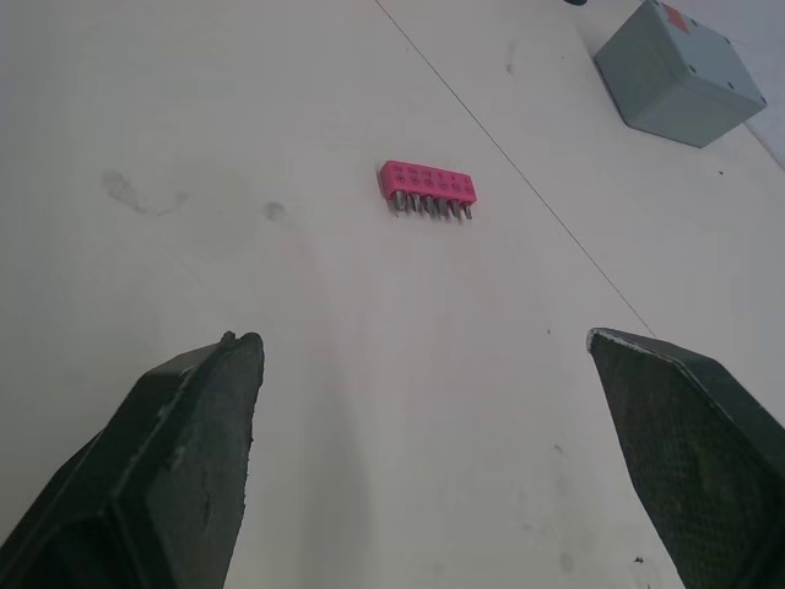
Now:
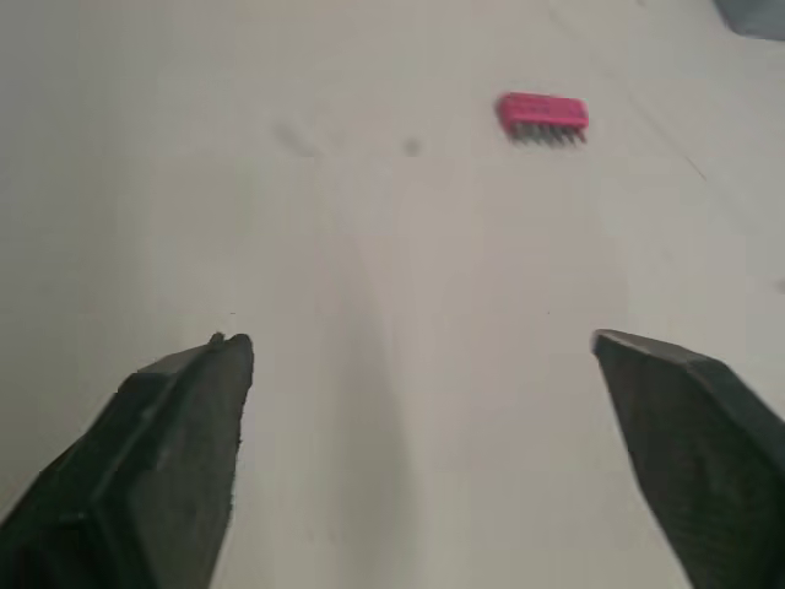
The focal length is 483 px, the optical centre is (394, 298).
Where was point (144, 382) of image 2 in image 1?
on the gripper
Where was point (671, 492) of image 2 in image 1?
on the gripper
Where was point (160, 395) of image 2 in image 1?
on the gripper
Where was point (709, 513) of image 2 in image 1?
on the gripper
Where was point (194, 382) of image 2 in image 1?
on the gripper
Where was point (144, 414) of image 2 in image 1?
on the gripper
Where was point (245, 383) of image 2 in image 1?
on the gripper
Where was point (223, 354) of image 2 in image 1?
on the gripper
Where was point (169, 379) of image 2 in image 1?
on the gripper
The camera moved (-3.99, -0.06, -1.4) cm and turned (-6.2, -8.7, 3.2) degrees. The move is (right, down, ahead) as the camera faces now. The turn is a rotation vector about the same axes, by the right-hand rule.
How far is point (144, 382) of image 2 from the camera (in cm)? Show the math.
Same point in image 1: it moves with the camera, so can't triangulate
Depth by eye ≈ 6.8 cm
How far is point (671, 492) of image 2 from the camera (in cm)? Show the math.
Same point in image 1: it moves with the camera, so can't triangulate
Depth by eye ≈ 7.3 cm
